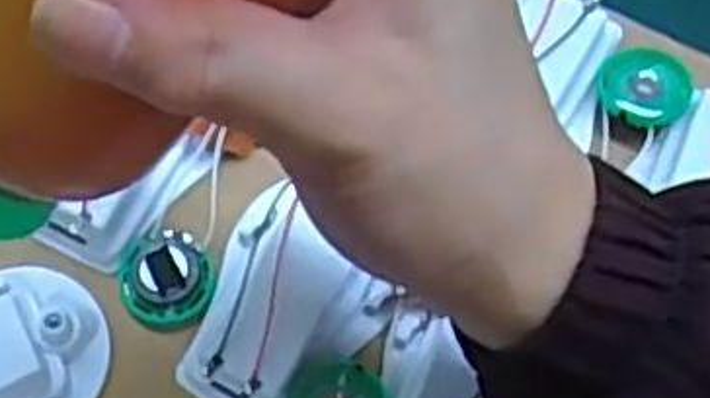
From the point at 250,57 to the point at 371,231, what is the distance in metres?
0.04

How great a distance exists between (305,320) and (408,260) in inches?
4.37

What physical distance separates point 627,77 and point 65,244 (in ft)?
0.59

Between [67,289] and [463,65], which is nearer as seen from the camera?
[463,65]

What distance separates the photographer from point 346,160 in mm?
207

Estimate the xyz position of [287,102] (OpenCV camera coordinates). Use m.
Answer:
(-0.012, -0.017, 0.200)

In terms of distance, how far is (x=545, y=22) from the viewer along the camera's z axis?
365 millimetres

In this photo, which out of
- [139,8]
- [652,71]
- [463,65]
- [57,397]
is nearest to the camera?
[139,8]

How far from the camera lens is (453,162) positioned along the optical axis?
0.21 m

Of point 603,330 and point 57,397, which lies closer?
point 603,330

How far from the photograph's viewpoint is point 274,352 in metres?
0.33

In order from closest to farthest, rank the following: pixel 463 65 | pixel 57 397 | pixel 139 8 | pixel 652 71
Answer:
pixel 139 8, pixel 463 65, pixel 57 397, pixel 652 71

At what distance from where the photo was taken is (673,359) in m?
0.22

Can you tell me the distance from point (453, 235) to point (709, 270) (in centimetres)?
5.0

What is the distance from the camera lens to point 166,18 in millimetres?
194

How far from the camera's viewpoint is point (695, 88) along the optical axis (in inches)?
14.10

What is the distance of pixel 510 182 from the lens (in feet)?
0.71

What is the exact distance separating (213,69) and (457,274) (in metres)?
0.06

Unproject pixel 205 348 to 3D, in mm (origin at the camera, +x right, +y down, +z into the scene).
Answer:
(-42, 42, 333)

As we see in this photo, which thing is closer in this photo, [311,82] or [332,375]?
[311,82]

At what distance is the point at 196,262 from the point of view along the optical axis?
346 millimetres

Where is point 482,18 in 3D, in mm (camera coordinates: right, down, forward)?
(24, -34, 223)

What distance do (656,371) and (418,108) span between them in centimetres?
6.8
